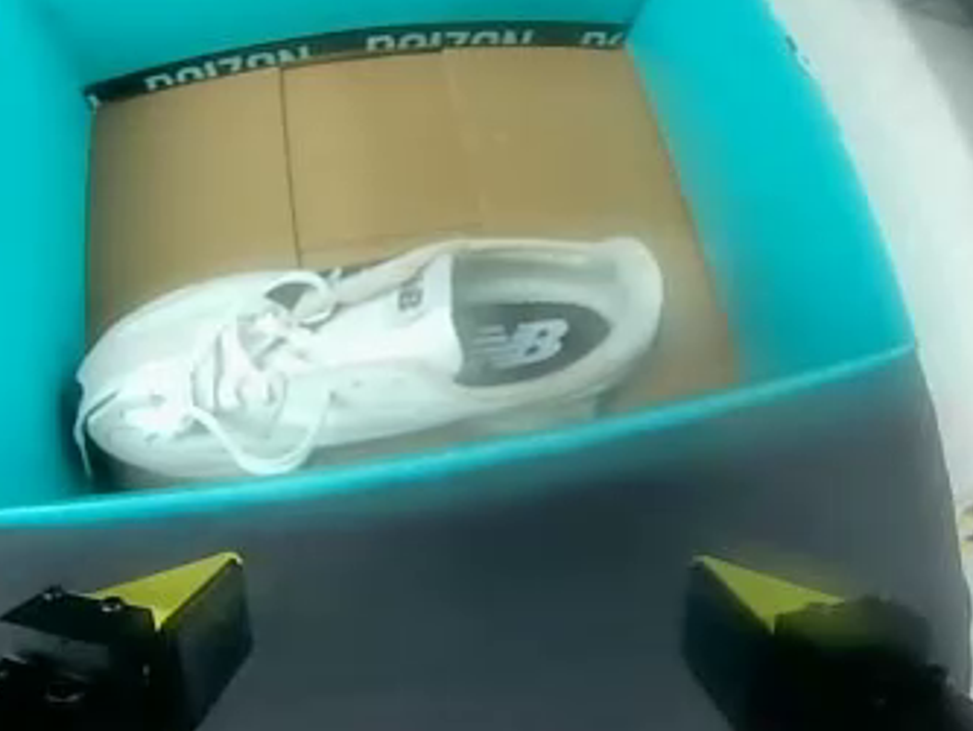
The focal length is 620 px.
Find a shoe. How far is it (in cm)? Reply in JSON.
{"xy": [249, 372], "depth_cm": 25.2}
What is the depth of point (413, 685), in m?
0.304
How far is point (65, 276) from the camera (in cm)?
29.6
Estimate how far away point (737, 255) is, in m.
0.350
